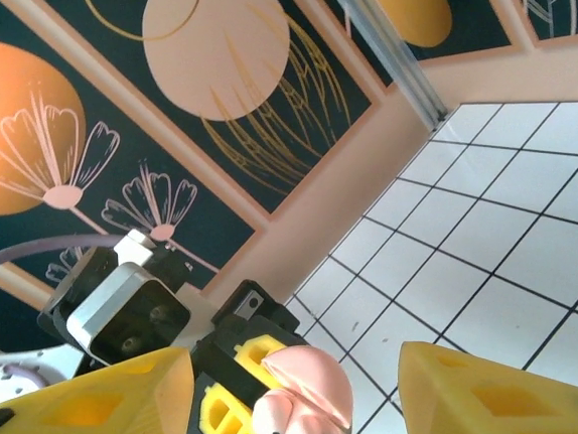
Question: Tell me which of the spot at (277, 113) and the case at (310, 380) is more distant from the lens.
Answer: the spot at (277, 113)

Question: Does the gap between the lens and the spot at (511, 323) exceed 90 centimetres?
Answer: no

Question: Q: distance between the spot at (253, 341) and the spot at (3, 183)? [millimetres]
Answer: about 602 millimetres

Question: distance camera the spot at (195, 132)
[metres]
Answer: about 0.700 metres

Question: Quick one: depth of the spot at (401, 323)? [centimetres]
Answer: about 54.1 centimetres

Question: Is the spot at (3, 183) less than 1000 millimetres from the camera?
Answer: yes

